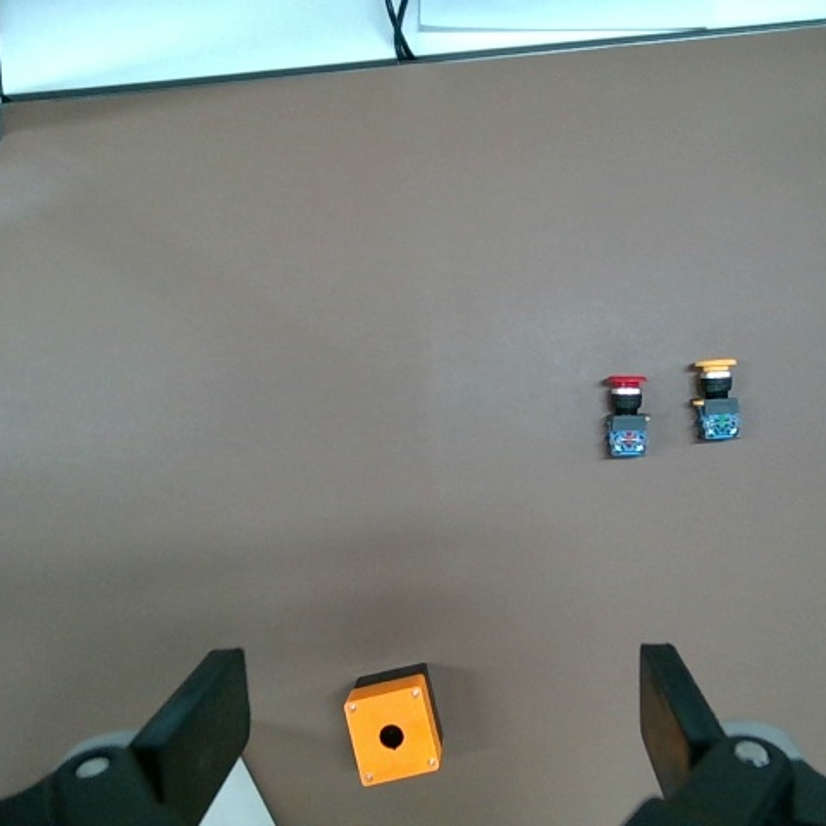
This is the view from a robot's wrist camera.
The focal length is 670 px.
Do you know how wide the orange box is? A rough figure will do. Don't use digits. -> Eight centimetres
